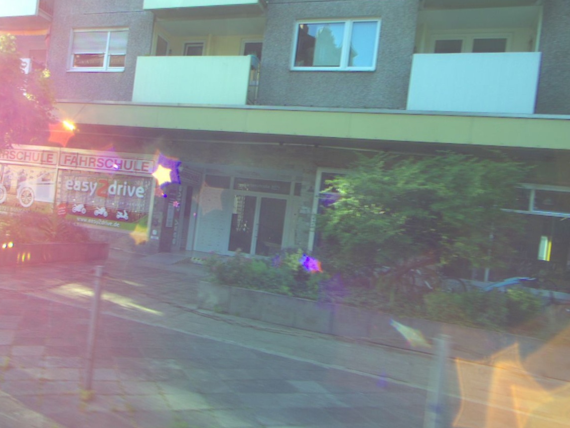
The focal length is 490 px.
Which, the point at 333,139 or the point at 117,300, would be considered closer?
the point at 117,300

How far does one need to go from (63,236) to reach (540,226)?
14750 mm

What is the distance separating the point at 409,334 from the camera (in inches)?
261

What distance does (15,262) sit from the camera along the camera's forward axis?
350 inches

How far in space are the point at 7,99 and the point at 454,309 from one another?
9946 millimetres

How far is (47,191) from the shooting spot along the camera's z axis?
1544 centimetres

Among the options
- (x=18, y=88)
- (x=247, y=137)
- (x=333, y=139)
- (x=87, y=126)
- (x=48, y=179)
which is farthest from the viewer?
(x=48, y=179)

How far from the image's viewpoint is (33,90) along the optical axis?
10.5m

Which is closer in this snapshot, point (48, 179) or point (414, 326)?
point (414, 326)

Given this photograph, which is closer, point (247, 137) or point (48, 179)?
point (247, 137)

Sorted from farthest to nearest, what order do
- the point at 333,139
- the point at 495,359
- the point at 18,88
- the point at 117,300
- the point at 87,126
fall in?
the point at 87,126
the point at 333,139
the point at 18,88
the point at 117,300
the point at 495,359

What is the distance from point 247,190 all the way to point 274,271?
8439 millimetres

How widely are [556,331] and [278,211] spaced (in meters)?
10.7

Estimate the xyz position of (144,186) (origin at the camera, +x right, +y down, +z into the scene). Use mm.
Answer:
(-4310, -820, 14610)

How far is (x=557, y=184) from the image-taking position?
468 inches

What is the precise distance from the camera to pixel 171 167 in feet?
47.5

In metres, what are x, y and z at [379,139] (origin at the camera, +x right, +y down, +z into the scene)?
(2.07, -1.60, 11.52)

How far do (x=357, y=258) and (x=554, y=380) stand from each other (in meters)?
2.64

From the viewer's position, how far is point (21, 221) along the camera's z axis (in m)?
10.3

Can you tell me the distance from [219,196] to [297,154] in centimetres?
438

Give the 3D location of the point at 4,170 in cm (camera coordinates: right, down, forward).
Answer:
(-979, -149, 1605)

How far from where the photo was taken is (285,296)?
280 inches

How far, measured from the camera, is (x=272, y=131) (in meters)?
12.1
